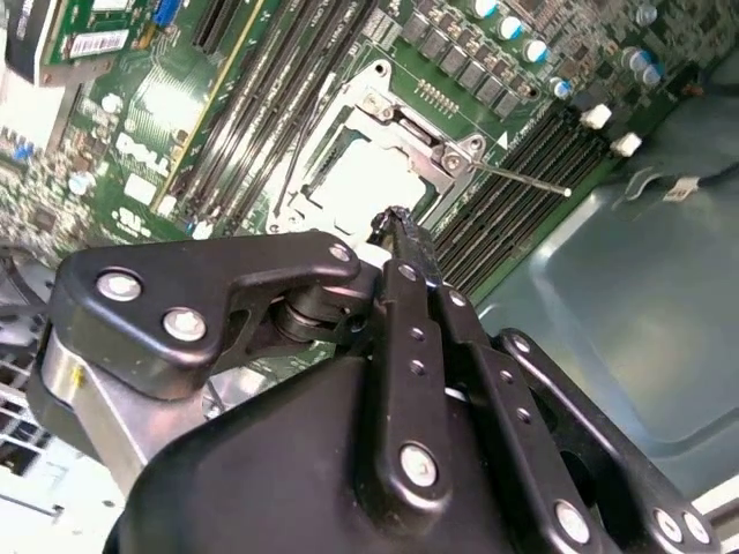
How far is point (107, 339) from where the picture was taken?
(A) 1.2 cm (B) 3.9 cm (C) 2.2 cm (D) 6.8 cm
D
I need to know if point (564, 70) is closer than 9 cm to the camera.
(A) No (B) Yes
A
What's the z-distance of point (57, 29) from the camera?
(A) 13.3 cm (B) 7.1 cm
A
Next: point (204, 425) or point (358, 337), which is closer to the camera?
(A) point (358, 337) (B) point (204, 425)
B
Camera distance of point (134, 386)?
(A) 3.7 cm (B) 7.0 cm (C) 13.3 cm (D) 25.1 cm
B
